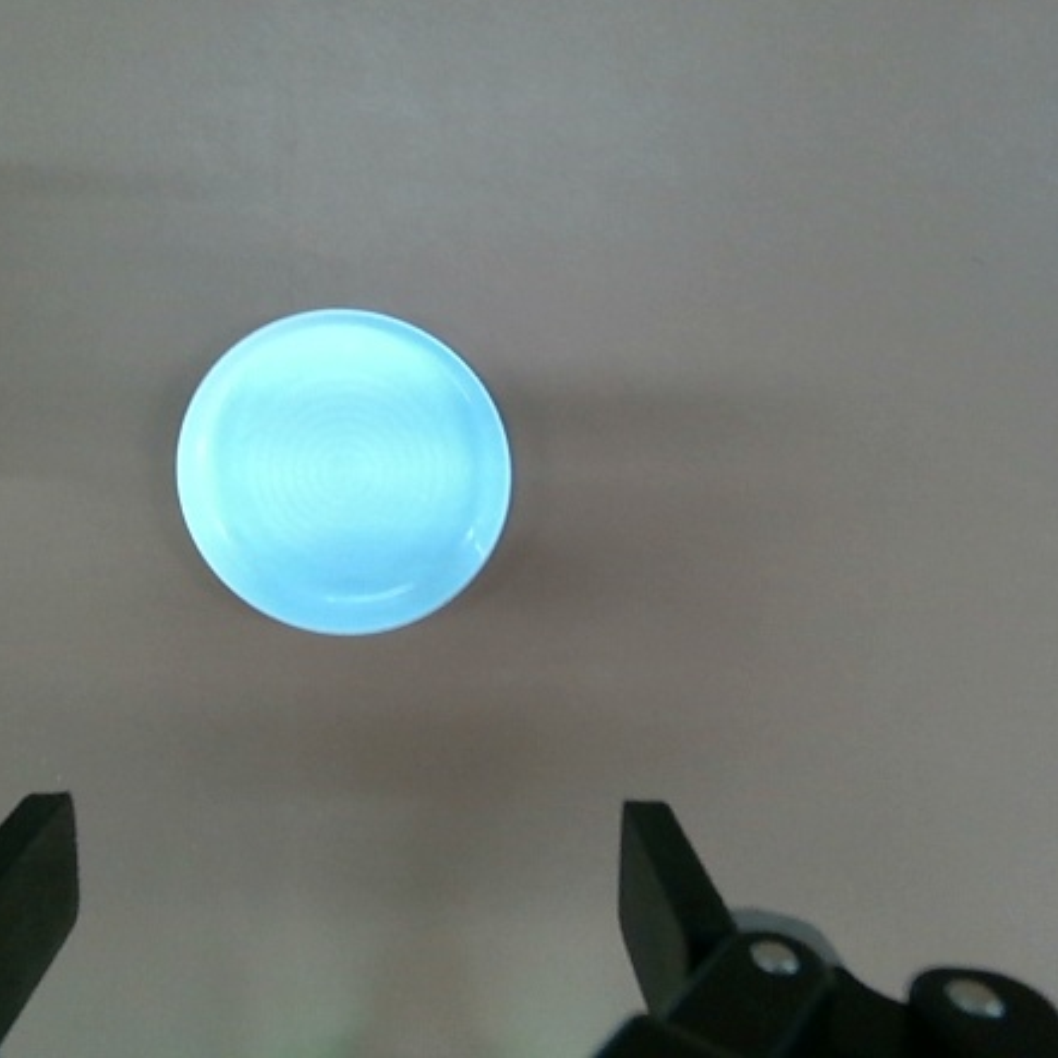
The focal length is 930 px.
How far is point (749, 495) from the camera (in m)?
0.53
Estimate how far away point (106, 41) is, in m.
0.47
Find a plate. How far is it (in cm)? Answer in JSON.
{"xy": [346, 476], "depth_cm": 53.0}
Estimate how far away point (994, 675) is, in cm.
55.7
